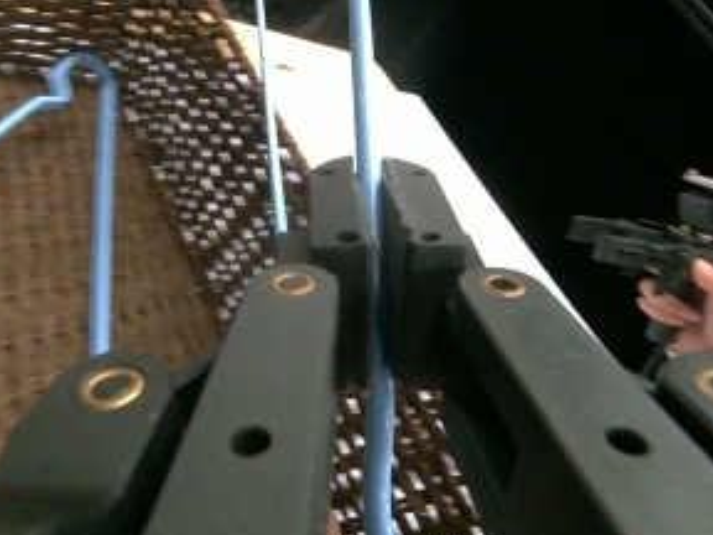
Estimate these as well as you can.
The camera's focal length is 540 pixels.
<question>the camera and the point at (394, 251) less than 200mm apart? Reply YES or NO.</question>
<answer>YES.</answer>
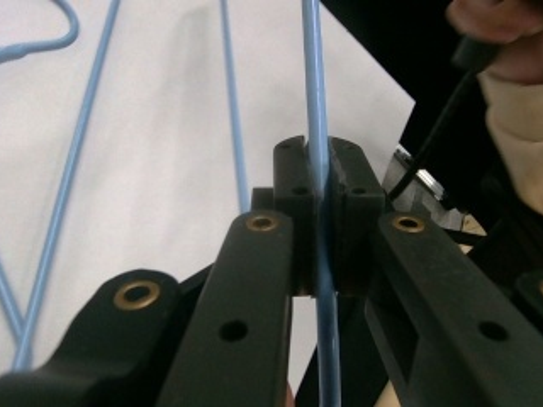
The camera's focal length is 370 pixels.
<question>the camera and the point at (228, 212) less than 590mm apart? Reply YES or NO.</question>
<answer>YES.</answer>
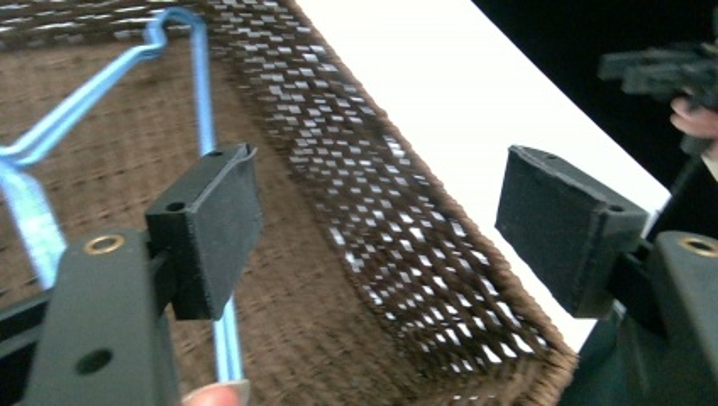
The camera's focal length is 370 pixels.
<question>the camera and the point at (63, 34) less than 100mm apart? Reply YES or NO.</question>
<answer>NO.</answer>
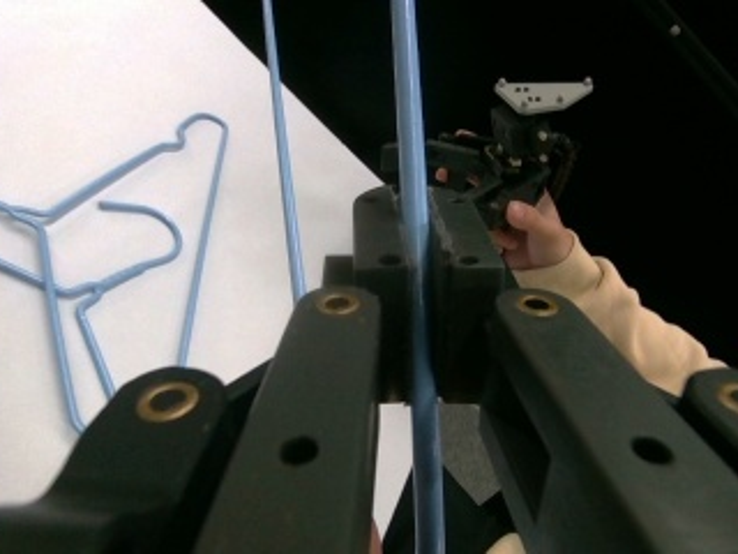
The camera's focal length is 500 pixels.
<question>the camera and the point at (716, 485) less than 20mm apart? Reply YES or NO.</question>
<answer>NO.</answer>
